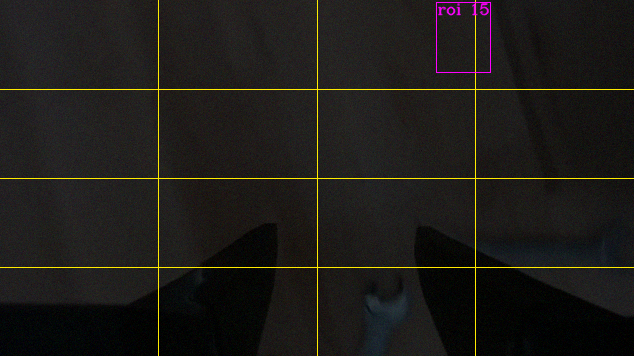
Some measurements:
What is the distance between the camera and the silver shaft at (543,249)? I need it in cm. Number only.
16.0
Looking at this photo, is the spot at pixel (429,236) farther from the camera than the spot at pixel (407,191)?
No
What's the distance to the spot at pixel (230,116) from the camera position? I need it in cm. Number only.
14.9
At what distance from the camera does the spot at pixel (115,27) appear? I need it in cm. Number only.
14.5
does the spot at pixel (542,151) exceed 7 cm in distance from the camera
Yes
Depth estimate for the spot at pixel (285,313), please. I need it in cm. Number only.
14.8
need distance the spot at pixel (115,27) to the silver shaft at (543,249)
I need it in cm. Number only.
22.5
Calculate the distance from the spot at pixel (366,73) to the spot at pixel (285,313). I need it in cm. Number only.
11.6
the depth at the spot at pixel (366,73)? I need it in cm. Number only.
15.6
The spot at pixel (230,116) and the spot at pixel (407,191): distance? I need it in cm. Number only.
8.8
